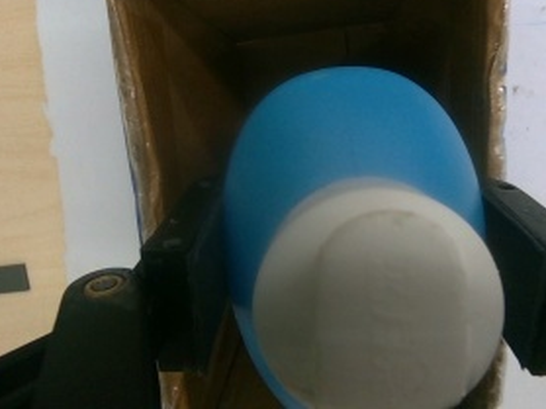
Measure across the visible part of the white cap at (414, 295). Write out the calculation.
Actual size: about 3.8 cm
Edges: (255, 295), (501, 295)
Size in pixels = 501 - 255 = 246 px
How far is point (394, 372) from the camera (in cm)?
6.1
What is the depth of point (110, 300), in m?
0.064
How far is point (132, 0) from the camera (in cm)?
11.7
